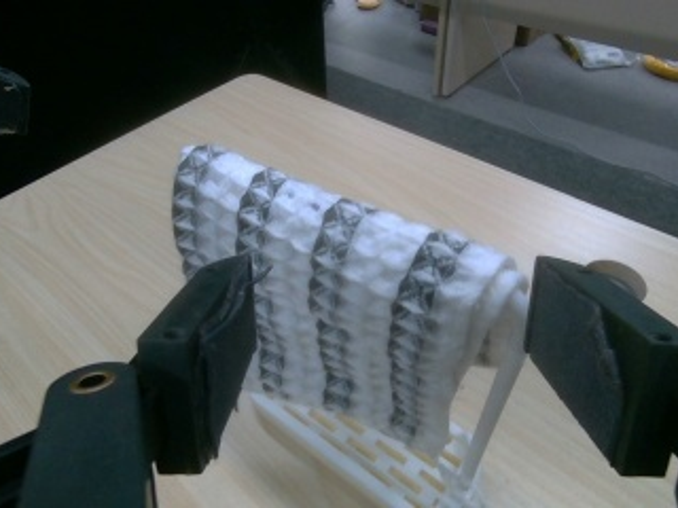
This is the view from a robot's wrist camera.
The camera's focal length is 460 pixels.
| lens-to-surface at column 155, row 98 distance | 52.6 inches |
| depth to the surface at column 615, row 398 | 2.8 inches |
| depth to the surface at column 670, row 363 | 2.6 inches |
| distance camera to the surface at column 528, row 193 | 17.9 inches |
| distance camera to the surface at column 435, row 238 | 5.8 inches |
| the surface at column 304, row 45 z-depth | 62.8 inches |
